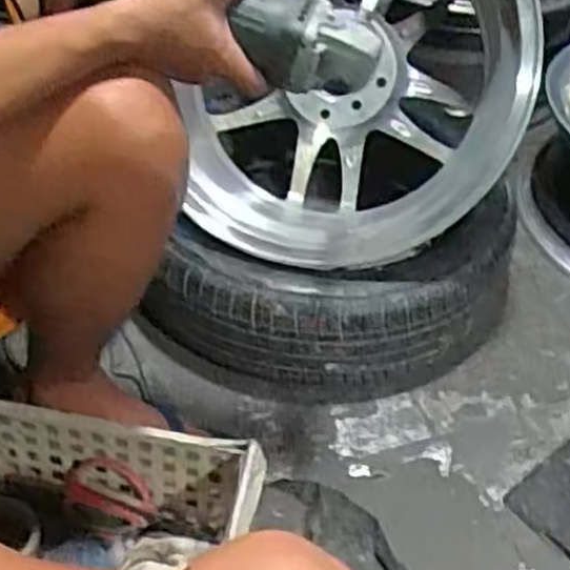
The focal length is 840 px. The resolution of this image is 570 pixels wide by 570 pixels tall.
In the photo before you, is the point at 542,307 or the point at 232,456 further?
the point at 542,307

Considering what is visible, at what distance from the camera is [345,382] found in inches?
39.11

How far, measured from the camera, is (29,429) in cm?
83.5

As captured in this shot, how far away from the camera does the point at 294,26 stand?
0.637 m

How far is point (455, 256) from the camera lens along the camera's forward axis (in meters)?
0.983

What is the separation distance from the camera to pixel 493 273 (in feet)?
3.312

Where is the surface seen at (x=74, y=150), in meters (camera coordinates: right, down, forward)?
(-0.157, -0.100, 0.631)

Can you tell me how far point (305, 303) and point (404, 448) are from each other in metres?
0.205

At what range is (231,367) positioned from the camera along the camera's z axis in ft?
3.365

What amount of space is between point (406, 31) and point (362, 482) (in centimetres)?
56.1

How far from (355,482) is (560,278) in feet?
1.475

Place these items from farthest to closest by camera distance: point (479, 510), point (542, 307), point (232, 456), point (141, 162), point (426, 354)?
1. point (542, 307)
2. point (426, 354)
3. point (479, 510)
4. point (232, 456)
5. point (141, 162)

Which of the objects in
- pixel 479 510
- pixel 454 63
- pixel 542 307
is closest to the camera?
pixel 479 510

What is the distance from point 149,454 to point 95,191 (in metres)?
0.293

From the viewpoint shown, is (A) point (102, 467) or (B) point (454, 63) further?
(B) point (454, 63)

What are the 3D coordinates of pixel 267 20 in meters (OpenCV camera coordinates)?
(-0.013, -0.202, 0.640)

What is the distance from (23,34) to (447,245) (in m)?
0.560

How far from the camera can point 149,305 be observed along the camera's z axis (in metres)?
1.025

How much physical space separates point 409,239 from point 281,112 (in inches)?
11.17

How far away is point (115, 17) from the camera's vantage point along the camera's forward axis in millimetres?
601

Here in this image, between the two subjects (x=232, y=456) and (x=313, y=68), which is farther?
(x=232, y=456)

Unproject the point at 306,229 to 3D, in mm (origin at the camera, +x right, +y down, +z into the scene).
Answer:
(25, -64, 967)

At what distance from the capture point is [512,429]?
3.216 feet
